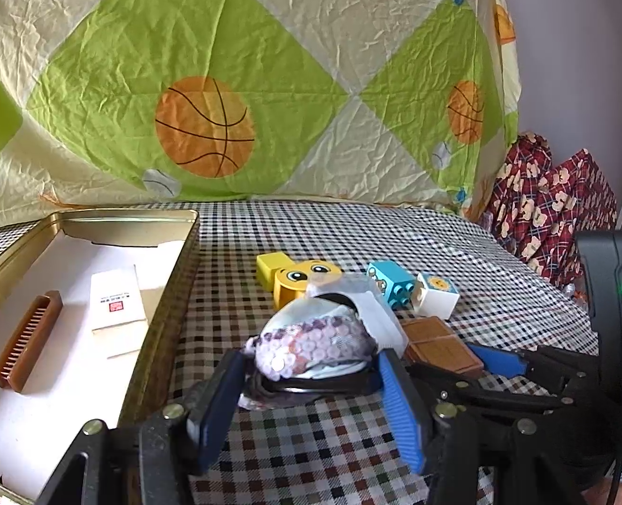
**Question:** Which is the far one, the spot at 532,233 or the open gold tin near 167,290? Answer in a sentence.
**Answer:** Between the spot at 532,233 and the open gold tin near 167,290, the greater distance from the camera belongs to the spot at 532,233.

**Question:** Which is the more distant of the spot at 524,387 and the spot at 453,318? Answer in a sentence.
**Answer:** Between the spot at 524,387 and the spot at 453,318, the more distant from the lens is the spot at 453,318.

**Question:** Depth of the spot at 546,202 from the viewer? Roughly is fine. Answer in a sentence.
**Answer:** The camera is separated from the spot at 546,202 by 655 millimetres.

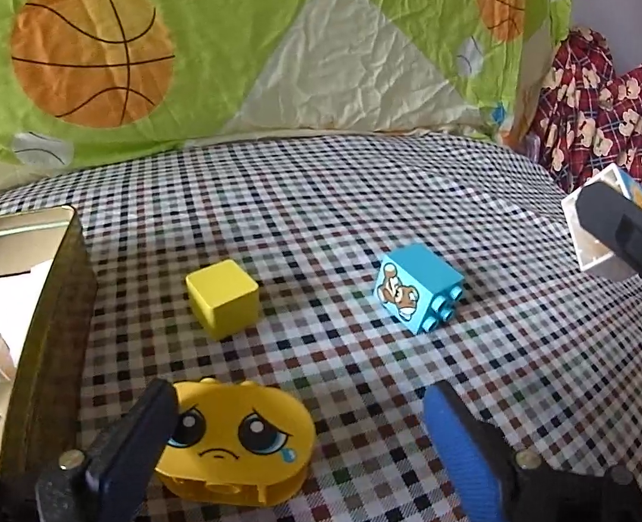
**Question:** Which is the far one, the small yellow cube near 222,297 or the block near 591,248? Answer in a sentence.
**Answer:** Between the small yellow cube near 222,297 and the block near 591,248, the greater distance from the camera belongs to the small yellow cube.

**Question:** Which is the more distant of the spot at 317,376 and the gold tin near 57,299? Answer in a sentence.
**Answer:** Between the spot at 317,376 and the gold tin near 57,299, the more distant from the lens is the spot at 317,376.

**Question:** Depth of the spot at 581,402 from the viewer? Roughly is fine. Answer in a sentence.
**Answer:** The camera is separated from the spot at 581,402 by 166 millimetres.

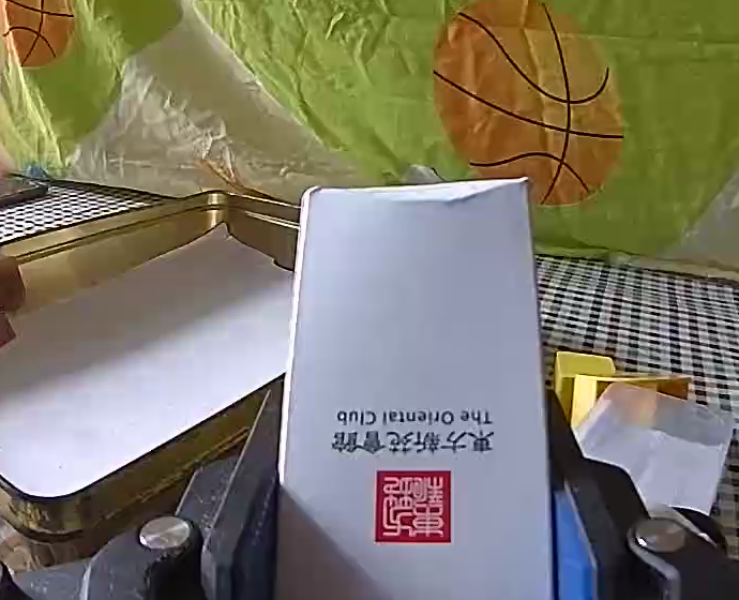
**Question:** Which is the far one, the spot at 152,401 or the white card box near 415,409? Answer in a sentence.
**Answer:** Between the spot at 152,401 and the white card box near 415,409, the greater distance from the camera belongs to the spot at 152,401.

**Question:** Which is the more distant of the tin near 79,504 and the spot at 450,400? Answer in a sentence.
**Answer:** Between the tin near 79,504 and the spot at 450,400, the more distant from the lens is the tin near 79,504.

**Question:** Depth of the spot at 181,253 from the viewer? Roughly is fine. Answer in a sentence.
**Answer:** The camera is separated from the spot at 181,253 by 428 millimetres.

